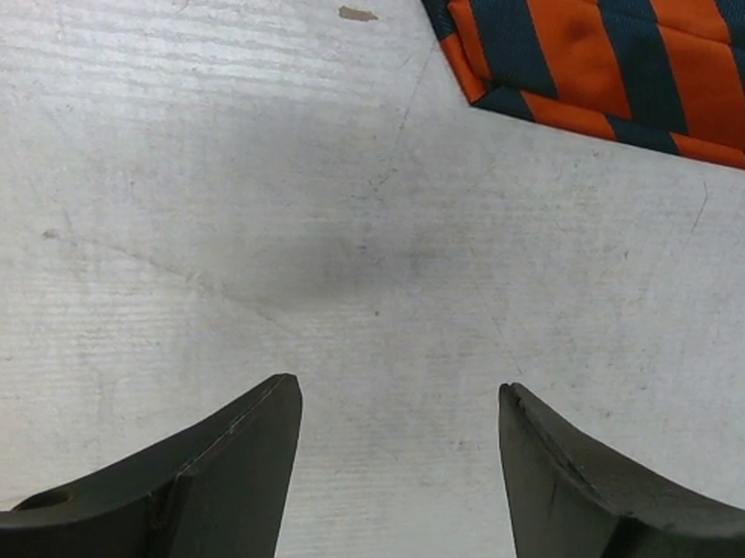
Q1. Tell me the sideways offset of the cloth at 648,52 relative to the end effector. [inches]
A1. Looks like 3.4 in to the right.

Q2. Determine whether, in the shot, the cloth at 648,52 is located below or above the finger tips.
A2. In the shot, the cloth at 648,52 is above the finger tips.

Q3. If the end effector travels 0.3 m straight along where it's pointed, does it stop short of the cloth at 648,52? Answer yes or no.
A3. No

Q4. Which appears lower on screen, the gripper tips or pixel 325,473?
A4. Pixel 325,473 is lower in the picture.

